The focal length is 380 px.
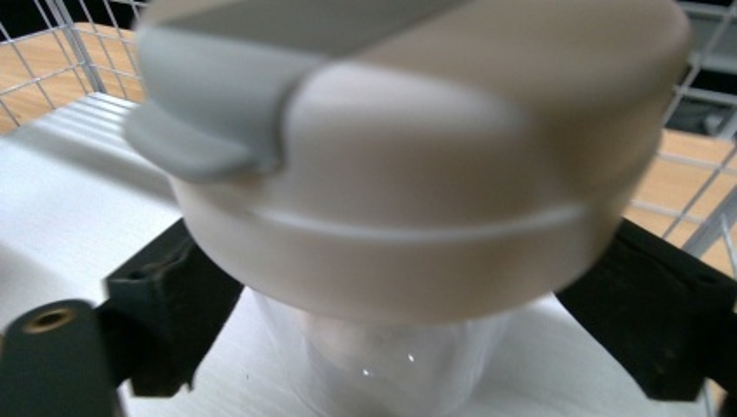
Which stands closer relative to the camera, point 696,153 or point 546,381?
point 546,381

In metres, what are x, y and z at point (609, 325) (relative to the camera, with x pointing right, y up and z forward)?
(0.049, -0.024, 0.077)

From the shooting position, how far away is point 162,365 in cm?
6.6

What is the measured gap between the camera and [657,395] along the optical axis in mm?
66

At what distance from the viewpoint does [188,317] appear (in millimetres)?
70

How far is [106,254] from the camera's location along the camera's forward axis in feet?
0.560

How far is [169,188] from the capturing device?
0.666 ft

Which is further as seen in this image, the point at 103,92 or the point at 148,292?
the point at 103,92

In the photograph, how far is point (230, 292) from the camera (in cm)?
8.5

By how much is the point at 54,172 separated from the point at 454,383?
24.1cm

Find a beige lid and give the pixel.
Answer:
(418, 174)

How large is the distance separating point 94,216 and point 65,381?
0.173 meters

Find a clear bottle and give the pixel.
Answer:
(391, 365)

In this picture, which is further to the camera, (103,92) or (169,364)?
(103,92)

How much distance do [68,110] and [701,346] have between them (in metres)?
0.353

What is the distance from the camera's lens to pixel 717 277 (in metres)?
0.063

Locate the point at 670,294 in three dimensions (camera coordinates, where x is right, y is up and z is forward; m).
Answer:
(0.052, -0.015, 0.065)

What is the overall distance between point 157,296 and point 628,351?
8.7 cm

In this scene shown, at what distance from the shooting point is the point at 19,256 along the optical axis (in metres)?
0.171
